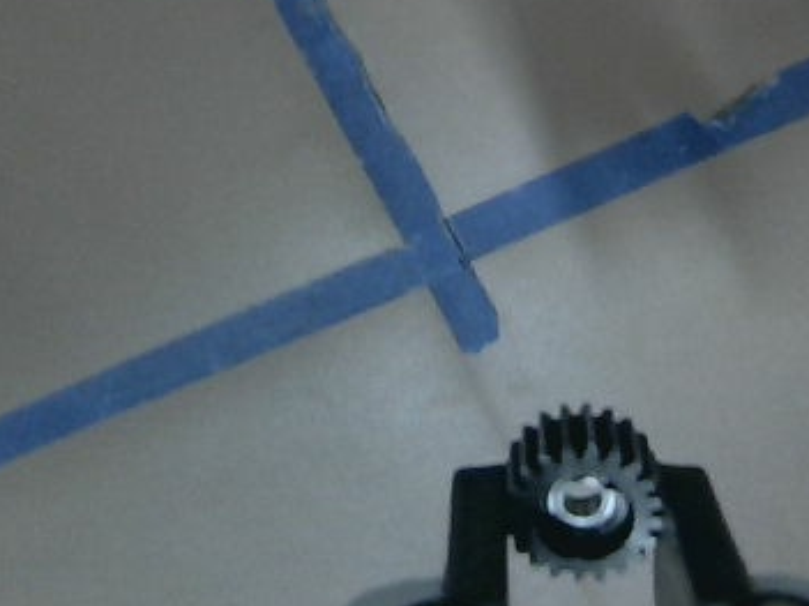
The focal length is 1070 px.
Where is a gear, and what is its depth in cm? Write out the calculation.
Location: (579, 473)
Edges: (572, 412), (596, 574)
Size in the image = √((596 - 572)² + (574 - 412)²) = 164 px
Actual size ≈ 2.1 cm
Distance = focal length × actual size / size in the image = 1070 × 2.1 / 164 = 13.7 cm
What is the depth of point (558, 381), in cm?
21.2
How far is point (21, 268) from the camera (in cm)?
21.3
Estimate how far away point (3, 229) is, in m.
0.21
